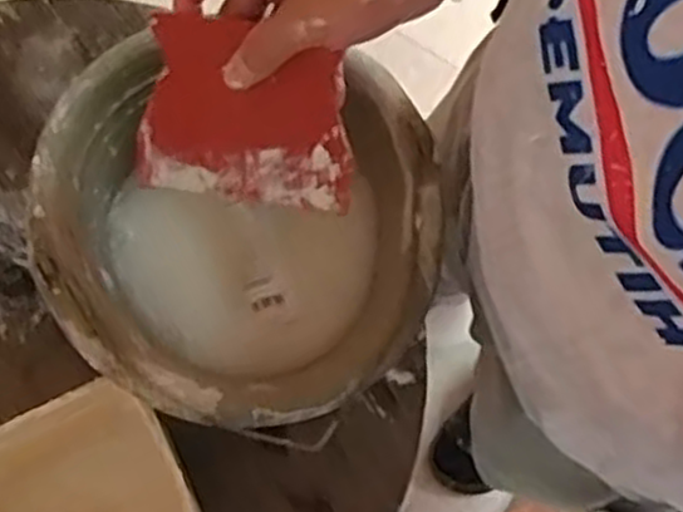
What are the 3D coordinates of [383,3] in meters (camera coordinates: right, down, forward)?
(0.020, -0.123, 0.449)

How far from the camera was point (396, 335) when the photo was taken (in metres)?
0.530

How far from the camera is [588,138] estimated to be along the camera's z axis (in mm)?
344

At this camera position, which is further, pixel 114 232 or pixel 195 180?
pixel 114 232

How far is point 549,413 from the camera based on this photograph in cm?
51.5

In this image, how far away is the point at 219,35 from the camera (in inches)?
19.20

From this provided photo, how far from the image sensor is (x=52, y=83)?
0.769m

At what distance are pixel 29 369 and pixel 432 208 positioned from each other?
1.136ft

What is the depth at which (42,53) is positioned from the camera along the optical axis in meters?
0.761

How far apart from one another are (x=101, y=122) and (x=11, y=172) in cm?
16.3

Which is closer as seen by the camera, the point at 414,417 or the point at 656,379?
the point at 656,379

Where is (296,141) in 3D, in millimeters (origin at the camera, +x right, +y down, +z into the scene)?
(-25, -65, 518)

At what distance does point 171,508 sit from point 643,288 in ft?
1.368

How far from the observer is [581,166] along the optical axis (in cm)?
34.7

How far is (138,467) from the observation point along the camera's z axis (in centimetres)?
65.4

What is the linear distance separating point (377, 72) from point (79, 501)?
362 millimetres

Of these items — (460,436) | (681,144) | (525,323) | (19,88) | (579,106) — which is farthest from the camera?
(460,436)

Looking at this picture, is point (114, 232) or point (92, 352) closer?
point (92, 352)

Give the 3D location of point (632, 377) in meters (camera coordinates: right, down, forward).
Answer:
(0.117, 0.049, 0.374)

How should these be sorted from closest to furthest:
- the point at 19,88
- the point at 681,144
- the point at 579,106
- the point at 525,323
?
the point at 681,144, the point at 579,106, the point at 525,323, the point at 19,88

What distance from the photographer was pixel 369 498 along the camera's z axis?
2.178 feet

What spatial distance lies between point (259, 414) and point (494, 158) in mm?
202

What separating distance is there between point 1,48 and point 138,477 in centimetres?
37.4
